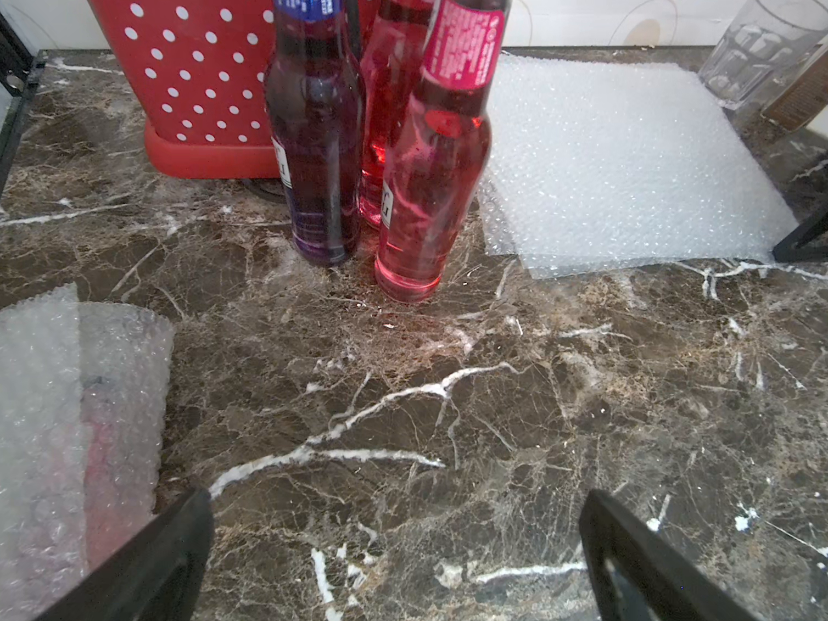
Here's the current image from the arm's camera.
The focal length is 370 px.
Query: Where does the bubble wrap sheet near column 66, row 364 sit, left or right, with respect to the gripper?
Result: left
Query: please estimate depth for the bubble wrap sheet near column 66, row 364
Report lengths in centimetres.
Result: 18.8 cm
Query: What's the vertical misalignment between the gripper heading and the bottle near column 314, row 88, seen in the wrist cam (centimetres)?
Result: up 9.3 cm
Query: How far apart sideways are the gripper tips and the bottle near column 314, row 88, and in what direction (centimetres)?
Result: left 3.9 cm
Query: What's the along-axis gap between the gripper tips and the bottle near column 314, row 88 (centimetres)?
Result: 13.7 cm
